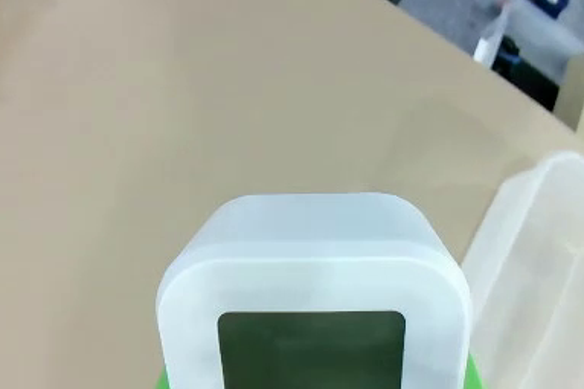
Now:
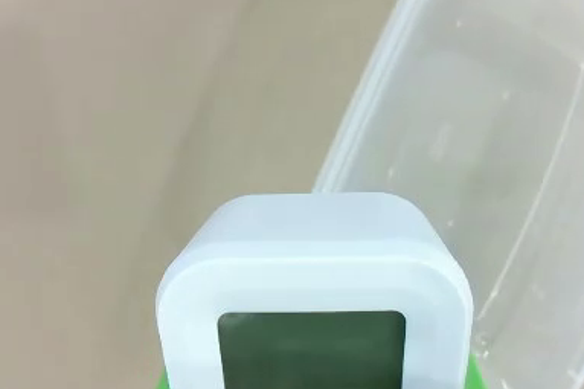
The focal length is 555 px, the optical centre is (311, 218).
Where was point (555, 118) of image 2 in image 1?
[556, 293]
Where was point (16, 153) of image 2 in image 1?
[147, 303]
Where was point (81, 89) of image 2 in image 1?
hidden
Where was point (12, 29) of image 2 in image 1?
[145, 185]
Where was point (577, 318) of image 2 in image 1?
out of view
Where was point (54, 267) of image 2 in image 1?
out of view
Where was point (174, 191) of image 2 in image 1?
hidden
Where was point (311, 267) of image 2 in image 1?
moved
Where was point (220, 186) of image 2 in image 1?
hidden
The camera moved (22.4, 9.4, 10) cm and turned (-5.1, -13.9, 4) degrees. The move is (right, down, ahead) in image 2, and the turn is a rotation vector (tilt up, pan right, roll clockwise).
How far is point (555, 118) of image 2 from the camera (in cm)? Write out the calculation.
Same point in image 1: (556, 293)
Lens distortion: too large to triangulate
Depth by eye ≈ 41.3 cm
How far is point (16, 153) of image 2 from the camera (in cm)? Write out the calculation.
Same point in image 1: (147, 303)
Lens distortion: too large to triangulate
Depth by eye ≈ 41.7 cm
